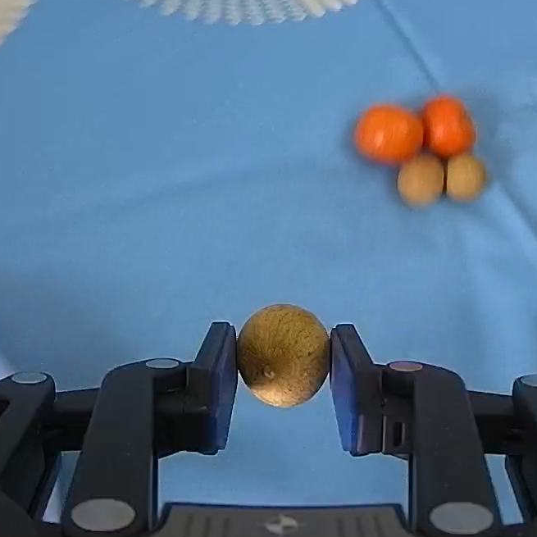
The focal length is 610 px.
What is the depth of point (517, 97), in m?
0.382
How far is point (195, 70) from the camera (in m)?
0.368
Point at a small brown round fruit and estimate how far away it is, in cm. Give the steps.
Pixel: (283, 358)
Endpoints: (283, 304), (283, 407)
Size in pixels = 407 - 304 = 103 px
Real size: about 2.3 cm
Distance = focal length * real size / size in pixels = 610 * 2.3 / 103 = 13.6 cm
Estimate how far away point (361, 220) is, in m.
0.320
